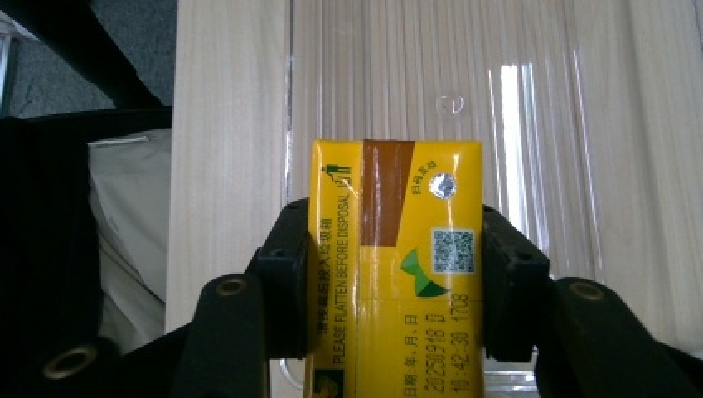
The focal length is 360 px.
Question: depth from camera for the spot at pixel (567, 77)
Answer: Approx. 210 millimetres.

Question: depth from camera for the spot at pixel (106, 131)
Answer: Approx. 396 millimetres.

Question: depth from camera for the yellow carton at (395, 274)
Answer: Approx. 74 millimetres.

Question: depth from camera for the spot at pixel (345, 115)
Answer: Approx. 212 millimetres.

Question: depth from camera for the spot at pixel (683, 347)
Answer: Approx. 183 millimetres.

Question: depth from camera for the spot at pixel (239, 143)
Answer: Approx. 212 millimetres.

